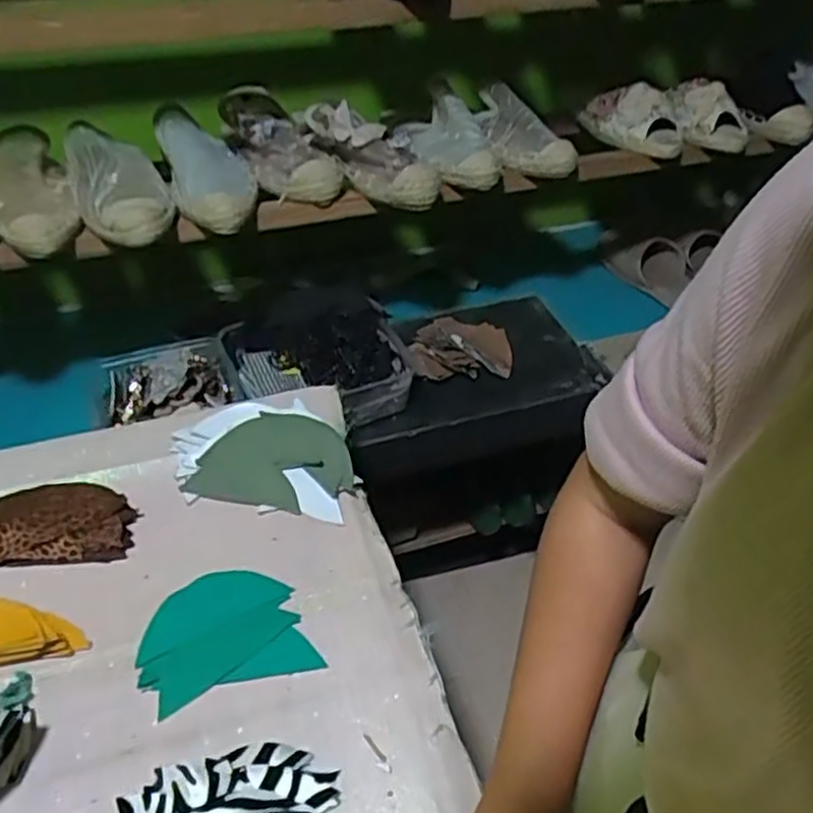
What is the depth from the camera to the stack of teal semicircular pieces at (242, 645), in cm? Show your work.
Edges: (135, 668), (300, 615)
Actual size across the view ≈ 13.1 cm
Size in the image = sqrt((300 - 135)^2 + (668 - 615)^2) = 173 px
Focal length ≈ 740 px
Depth = focal length * actual size / size in the image = 740 * 13.1 / 173 = 56.0 cm
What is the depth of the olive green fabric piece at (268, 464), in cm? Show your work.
Edges: (175, 443), (354, 474)
Actual size across the view ≈ 16.5 cm
Size in the image = sqrt((354 - 175)^2 + (474 - 443)^2) = 182 px
Depth = focal length * actual size / size in the image = 740 * 16.5 / 182 = 67.1 cm
